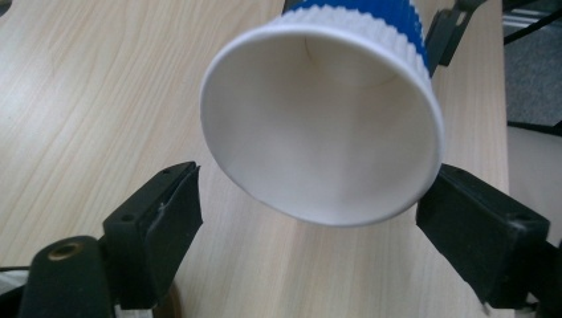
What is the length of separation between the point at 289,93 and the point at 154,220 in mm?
74

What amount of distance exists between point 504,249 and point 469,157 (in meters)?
0.196

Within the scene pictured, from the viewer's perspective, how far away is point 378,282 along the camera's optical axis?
20.0 centimetres

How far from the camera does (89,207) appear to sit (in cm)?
22.3

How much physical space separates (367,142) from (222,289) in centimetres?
15.2

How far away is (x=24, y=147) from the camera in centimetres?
24.2

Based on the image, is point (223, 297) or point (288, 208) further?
point (223, 297)

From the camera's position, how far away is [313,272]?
203mm

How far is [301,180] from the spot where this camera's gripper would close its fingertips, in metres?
0.002

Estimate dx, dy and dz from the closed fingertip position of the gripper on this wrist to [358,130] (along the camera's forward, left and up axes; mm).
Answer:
(4, -22, 19)

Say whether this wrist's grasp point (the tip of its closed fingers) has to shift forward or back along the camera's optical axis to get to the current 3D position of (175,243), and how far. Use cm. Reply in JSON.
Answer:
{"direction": "back", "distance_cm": 3.5}

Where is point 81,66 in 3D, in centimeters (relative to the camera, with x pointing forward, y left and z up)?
(27.0, 18.9, 8.7)

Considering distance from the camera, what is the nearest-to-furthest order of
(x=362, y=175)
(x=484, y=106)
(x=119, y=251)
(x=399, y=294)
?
(x=119, y=251), (x=362, y=175), (x=399, y=294), (x=484, y=106)

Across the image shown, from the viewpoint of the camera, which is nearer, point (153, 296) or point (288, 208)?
point (153, 296)

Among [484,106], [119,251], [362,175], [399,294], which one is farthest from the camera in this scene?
[484,106]

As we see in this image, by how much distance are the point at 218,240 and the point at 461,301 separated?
0.571ft

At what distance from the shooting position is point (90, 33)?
0.283m

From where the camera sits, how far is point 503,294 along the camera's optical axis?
67mm

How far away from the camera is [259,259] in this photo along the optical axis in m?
0.207

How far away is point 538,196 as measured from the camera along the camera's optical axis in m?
0.295

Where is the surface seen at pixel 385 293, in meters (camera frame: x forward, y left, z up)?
(0.197, -0.071, -0.093)

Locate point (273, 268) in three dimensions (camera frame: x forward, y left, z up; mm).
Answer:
(205, 6, -78)

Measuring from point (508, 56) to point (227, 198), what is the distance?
1286mm

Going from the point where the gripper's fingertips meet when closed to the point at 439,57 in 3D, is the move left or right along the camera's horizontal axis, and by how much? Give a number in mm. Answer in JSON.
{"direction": "right", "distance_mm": 62}

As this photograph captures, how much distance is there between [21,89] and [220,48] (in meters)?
0.185

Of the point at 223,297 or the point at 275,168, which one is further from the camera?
the point at 223,297

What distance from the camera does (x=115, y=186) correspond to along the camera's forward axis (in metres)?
0.229
